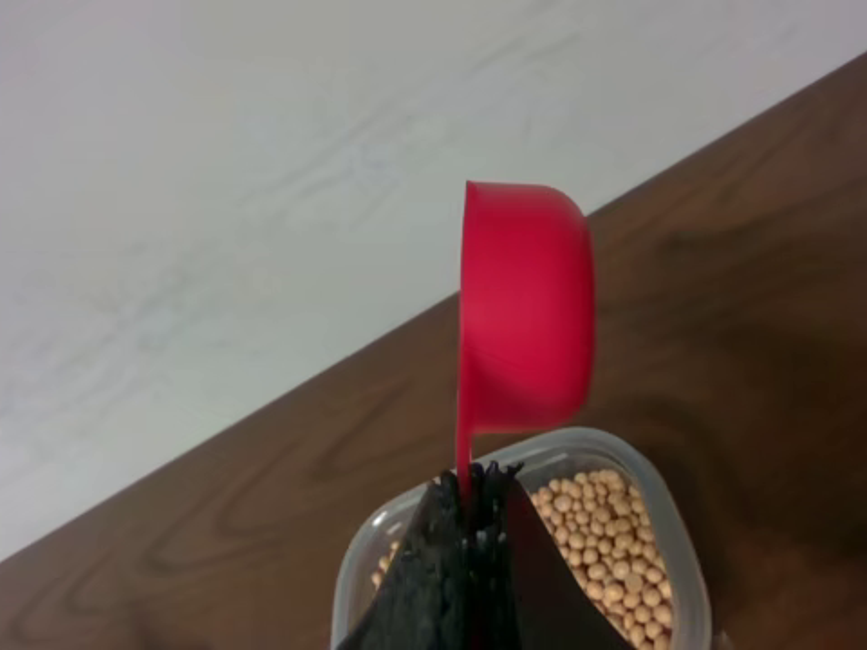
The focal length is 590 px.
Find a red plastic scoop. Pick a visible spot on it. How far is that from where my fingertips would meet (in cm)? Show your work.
Where the fingertips would meet: pixel (457, 537), depth ≈ 9.5 cm
Red plastic scoop: pixel (526, 255), depth ≈ 9.7 cm
Forward = object depth - fingertip depth = 9.7 - 9.5 = 0.2 cm
Right of the fingertips ≈ 1.1 cm
Down from the fingertips ≈ -4.6 cm
Distance = sqrt(forward^2 + right^2 + down^2) = sqrt(0.2^2 + 1.1^2 + (-4.6)^2) = 4.7 cm
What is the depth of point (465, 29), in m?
0.36
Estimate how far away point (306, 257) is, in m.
0.45
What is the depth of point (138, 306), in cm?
46.5
